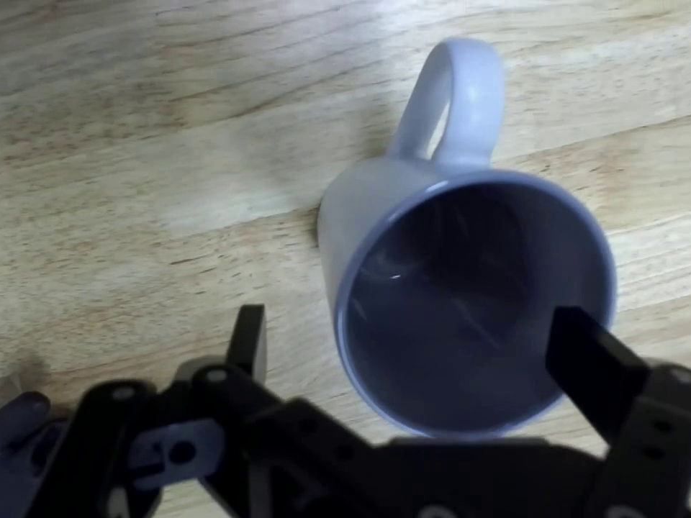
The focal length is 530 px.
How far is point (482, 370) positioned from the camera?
0.19m

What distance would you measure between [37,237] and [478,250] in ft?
0.69

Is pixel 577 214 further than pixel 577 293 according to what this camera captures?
No

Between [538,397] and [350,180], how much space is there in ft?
0.37

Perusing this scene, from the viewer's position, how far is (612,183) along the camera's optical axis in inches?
11.41

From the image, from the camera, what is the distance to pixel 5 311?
0.856ft

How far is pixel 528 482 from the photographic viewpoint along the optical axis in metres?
0.09

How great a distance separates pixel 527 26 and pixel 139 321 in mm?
244

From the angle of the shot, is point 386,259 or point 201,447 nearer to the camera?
point 201,447

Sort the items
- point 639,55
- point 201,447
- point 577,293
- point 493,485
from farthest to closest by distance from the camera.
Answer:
point 639,55, point 577,293, point 201,447, point 493,485

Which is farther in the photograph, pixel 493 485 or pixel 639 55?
pixel 639 55

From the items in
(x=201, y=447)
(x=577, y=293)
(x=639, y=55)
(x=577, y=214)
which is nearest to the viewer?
(x=201, y=447)

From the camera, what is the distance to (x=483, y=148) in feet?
0.55

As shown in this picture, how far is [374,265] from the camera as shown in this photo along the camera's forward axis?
0.28m

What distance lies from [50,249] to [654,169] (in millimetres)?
315

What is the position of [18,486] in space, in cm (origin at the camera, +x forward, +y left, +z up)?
(26.8, 17.3, -12.1)

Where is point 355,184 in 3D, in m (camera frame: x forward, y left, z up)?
(0.215, -0.004, 0.030)

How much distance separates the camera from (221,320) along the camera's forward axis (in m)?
0.28

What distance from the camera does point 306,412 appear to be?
95 mm

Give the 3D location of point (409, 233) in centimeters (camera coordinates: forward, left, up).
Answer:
(27.5, -3.3, 1.3)

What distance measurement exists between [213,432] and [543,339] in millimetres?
120

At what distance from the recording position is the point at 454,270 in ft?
0.84

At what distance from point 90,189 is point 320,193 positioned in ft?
0.37
